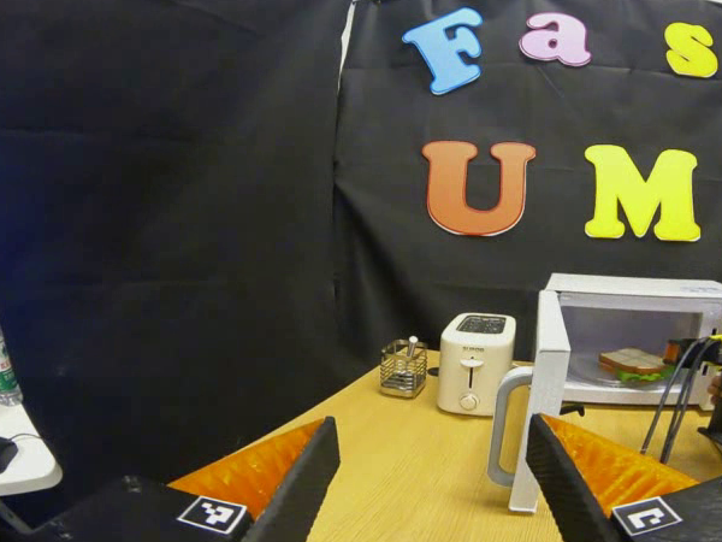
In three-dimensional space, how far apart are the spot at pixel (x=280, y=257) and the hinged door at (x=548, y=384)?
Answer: roughly 30.5 inches
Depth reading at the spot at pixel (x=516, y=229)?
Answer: roughly 37.0 inches
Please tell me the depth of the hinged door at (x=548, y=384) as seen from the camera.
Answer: roughly 11.3 inches
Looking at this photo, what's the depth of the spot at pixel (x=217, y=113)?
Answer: roughly 31.2 inches
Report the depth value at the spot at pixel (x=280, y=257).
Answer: roughly 37.7 inches
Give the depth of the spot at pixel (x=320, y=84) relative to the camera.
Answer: roughly 38.5 inches
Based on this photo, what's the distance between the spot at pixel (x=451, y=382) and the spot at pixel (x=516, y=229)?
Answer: roughly 21.6 inches
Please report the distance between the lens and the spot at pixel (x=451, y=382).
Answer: roughly 23.3 inches
